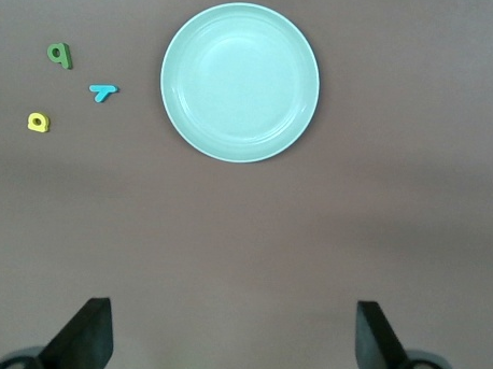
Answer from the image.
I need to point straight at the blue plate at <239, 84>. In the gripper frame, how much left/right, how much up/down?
Left by 19 millimeters / up by 111 millimeters.

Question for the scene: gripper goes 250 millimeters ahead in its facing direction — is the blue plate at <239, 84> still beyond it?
Yes.

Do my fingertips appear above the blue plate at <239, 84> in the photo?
No.

